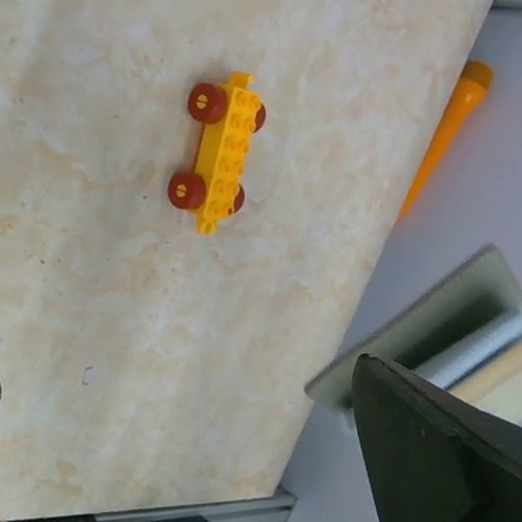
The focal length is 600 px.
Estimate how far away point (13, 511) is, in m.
0.447
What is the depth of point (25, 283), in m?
0.385
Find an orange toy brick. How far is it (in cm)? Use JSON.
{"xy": [205, 191], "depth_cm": 44.1}
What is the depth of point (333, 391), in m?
0.278
